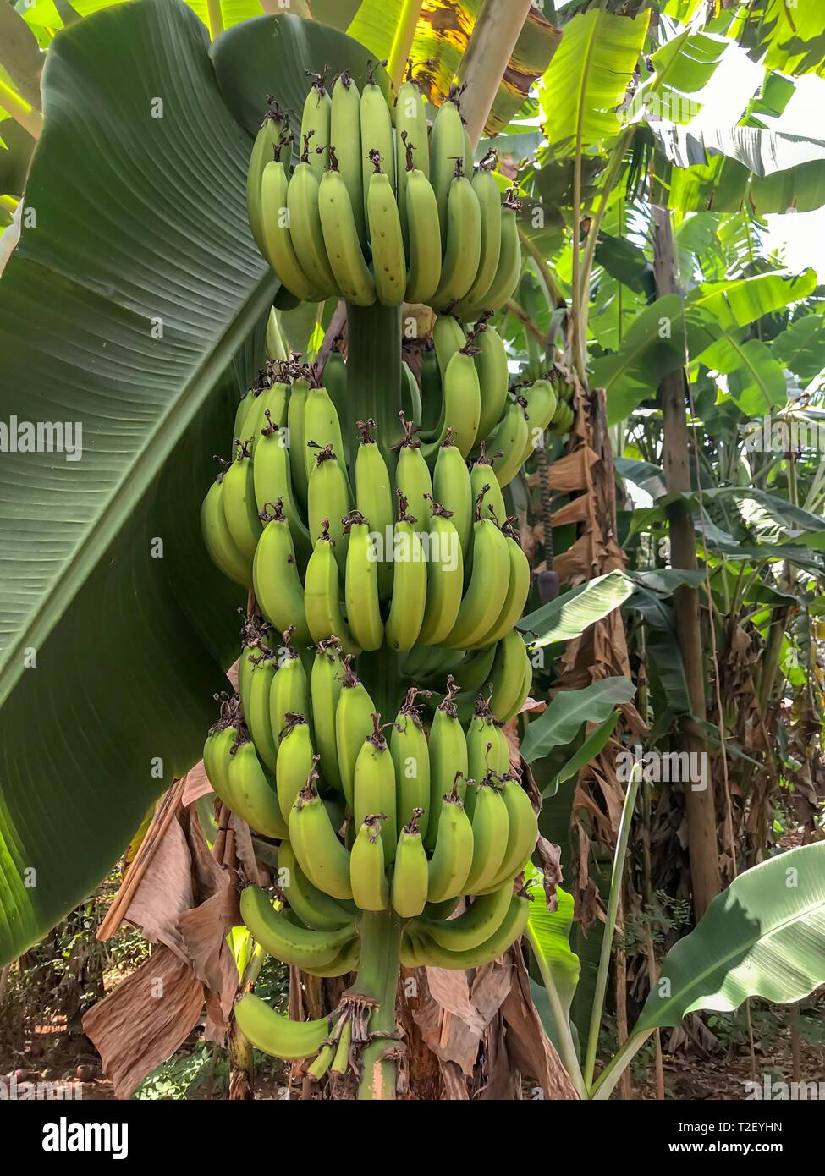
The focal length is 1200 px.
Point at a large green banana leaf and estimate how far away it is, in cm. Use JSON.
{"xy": [699, 340], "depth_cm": 327.2}
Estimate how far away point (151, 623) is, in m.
1.492
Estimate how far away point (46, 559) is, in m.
1.376
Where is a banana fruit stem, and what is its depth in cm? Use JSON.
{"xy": [376, 674], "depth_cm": 141.8}
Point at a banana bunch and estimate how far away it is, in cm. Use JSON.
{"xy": [371, 521], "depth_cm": 137.1}
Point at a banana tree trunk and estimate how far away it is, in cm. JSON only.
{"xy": [683, 594], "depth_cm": 336.4}
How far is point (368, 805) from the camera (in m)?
1.279
